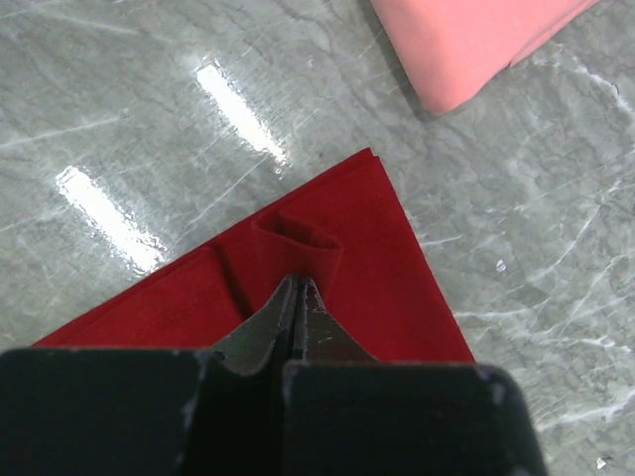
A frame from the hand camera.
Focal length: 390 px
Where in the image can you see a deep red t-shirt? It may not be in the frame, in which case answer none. (397,288)
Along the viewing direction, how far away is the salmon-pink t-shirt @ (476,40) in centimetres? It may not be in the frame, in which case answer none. 17.6
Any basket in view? no
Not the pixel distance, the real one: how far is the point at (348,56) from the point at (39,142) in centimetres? 15.5
